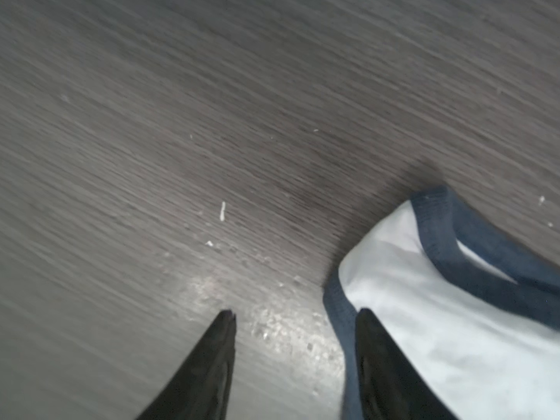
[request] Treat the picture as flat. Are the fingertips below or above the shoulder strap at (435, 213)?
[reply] below
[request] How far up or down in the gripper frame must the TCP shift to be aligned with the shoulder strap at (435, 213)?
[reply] 0.017 metres up
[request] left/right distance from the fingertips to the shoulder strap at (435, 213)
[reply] 0.073 metres to the right
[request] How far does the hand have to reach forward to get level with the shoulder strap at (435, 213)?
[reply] approximately 0.045 metres
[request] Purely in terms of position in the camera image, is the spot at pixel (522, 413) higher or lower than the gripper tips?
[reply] lower
